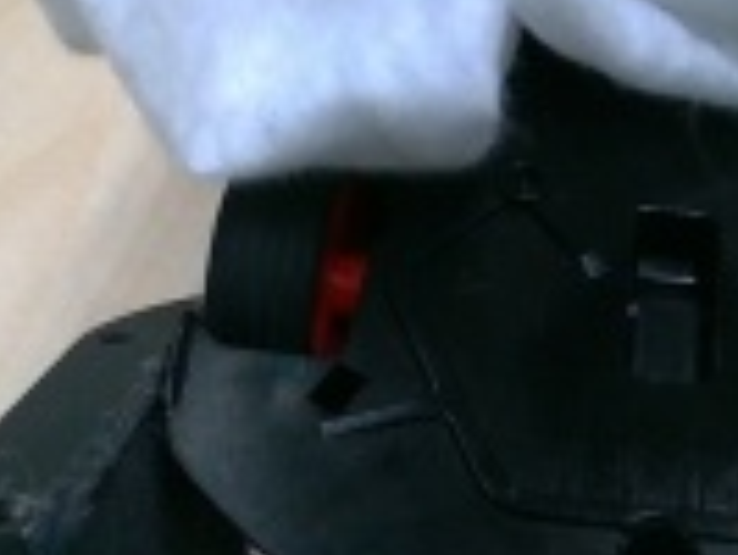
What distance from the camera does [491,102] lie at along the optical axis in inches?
2.97

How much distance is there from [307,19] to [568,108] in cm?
1.9

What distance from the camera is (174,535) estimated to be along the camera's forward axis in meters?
0.08

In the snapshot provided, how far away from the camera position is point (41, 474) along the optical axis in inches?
2.75

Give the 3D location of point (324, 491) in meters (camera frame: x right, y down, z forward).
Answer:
(-0.002, 0.013, 0.073)

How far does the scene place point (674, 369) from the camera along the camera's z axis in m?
0.07

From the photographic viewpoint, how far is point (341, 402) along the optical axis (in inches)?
3.09

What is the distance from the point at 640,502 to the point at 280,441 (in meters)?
0.02

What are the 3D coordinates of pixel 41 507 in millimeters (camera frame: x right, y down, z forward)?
(-17, 12, 67)

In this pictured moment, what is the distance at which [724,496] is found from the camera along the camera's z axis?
0.222 feet

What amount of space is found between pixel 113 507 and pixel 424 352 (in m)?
0.02

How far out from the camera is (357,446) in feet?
0.24

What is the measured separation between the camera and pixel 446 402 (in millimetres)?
74

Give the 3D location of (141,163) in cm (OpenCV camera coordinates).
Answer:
(-2.9, -1.5, 16.4)

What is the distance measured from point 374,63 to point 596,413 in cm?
2.6

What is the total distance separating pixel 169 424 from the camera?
0.08 meters
